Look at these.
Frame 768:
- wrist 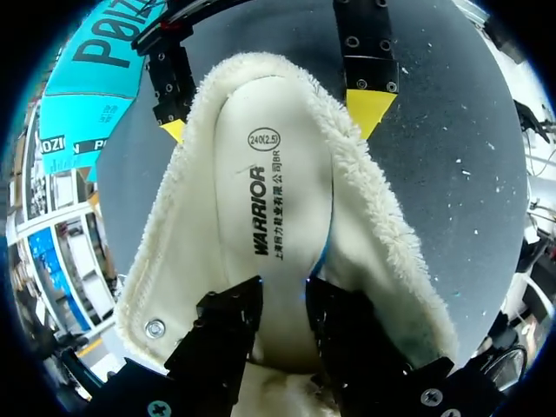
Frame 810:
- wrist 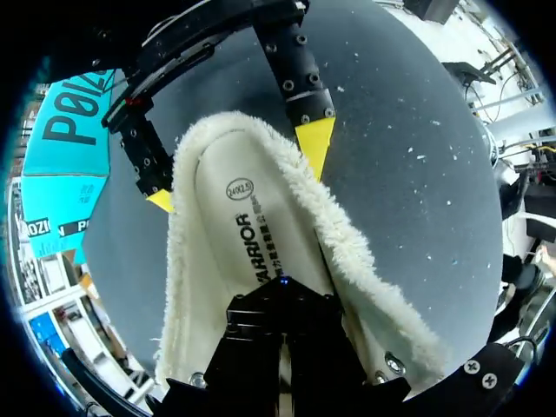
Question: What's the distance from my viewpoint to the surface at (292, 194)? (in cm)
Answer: It's 9.1 centimetres away.

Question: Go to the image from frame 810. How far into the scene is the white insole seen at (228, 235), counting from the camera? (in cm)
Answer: It's roughly 10.2 centimetres from the lens.

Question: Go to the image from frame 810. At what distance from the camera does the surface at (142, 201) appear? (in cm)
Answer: Roughly 14.9 centimetres from the viewpoint.

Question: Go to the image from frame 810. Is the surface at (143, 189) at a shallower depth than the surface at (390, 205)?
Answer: yes

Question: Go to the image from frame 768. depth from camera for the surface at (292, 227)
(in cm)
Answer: The surface at (292, 227) sits about 9.5 centimetres away.

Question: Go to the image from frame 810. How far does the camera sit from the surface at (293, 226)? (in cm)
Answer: Approximately 9.6 centimetres.

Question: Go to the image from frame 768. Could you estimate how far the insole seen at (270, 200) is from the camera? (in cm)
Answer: Depth: 9.5 centimetres.

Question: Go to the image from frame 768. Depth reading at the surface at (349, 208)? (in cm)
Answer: The surface at (349, 208) sits about 7.6 centimetres away.

